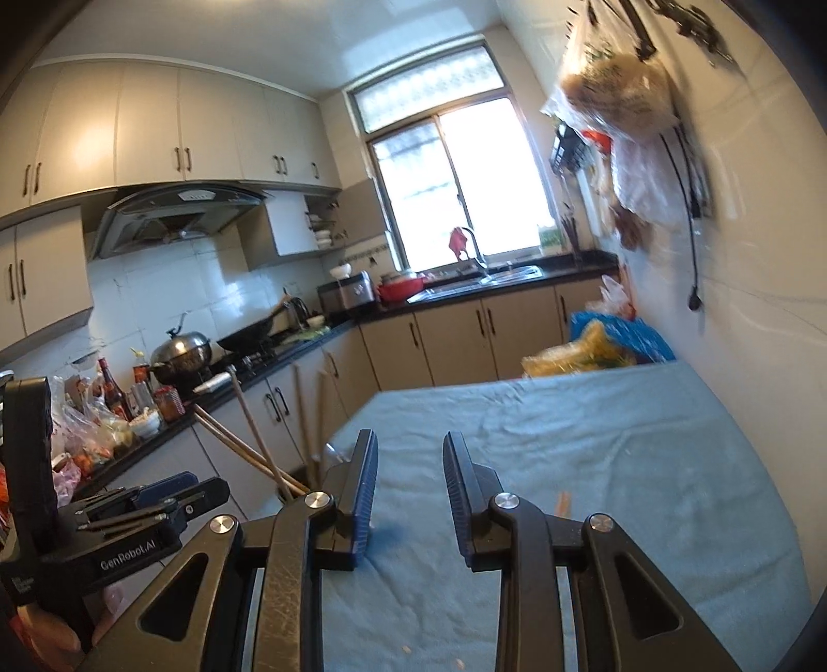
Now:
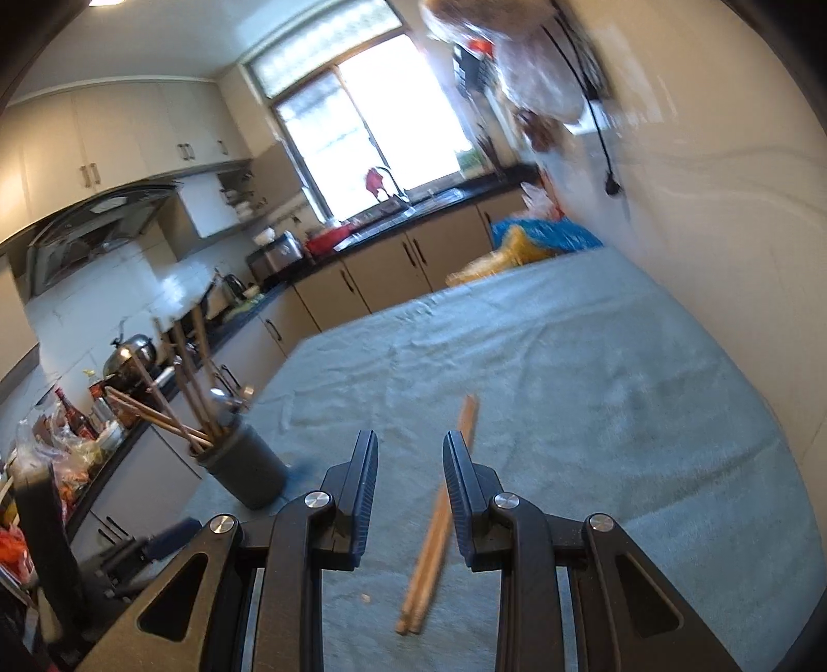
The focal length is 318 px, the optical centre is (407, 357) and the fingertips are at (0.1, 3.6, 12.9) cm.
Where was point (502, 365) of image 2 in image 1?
[592, 468]
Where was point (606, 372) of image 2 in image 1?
[677, 487]
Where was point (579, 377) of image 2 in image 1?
[656, 489]
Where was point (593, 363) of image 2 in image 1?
[668, 477]
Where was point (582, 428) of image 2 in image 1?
[656, 534]
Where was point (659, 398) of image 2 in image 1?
[716, 514]
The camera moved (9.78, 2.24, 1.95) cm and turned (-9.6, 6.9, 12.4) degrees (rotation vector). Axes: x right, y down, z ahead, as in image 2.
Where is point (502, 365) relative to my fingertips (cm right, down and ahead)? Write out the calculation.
Same point in image 1: (592, 468)
Lens distortion: too large to triangulate
Depth ~ 34.9 cm
Right of the camera ~ 10.8 cm
Down from the camera ~ 1.0 cm
Offset = (right, down, depth) - fingertips = (10.8, 1.0, 34.9) - (0.1, 3.6, 12.9) = (10.7, -2.6, 22.0) cm
If I closed now, would that point be between the fingertips? no
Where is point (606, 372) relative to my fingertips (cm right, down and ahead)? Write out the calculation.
Same point in image 1: (677, 487)
Lens distortion: too large to triangulate
Depth ~ 26.6 cm
Right of the camera ~ 19.3 cm
Down from the camera ~ 1.5 cm
Offset = (right, down, depth) - fingertips = (19.3, 1.5, 26.6) - (0.1, 3.6, 12.9) = (19.2, -2.1, 13.7) cm
If I closed now, would that point be between the fingertips? no
